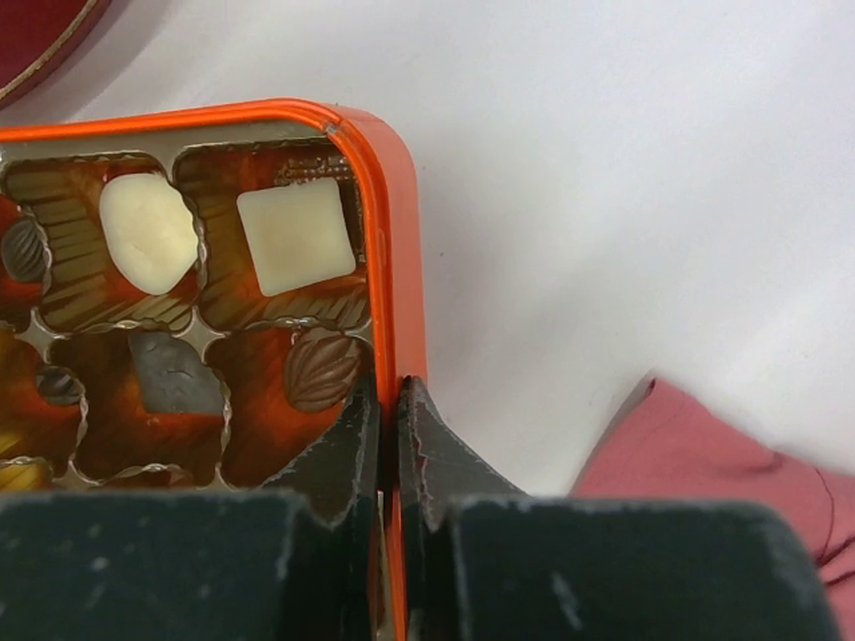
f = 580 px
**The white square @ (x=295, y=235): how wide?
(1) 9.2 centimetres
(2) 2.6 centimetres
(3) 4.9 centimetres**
(2)

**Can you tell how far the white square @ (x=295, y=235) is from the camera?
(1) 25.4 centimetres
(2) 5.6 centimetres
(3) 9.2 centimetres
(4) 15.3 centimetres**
(4)

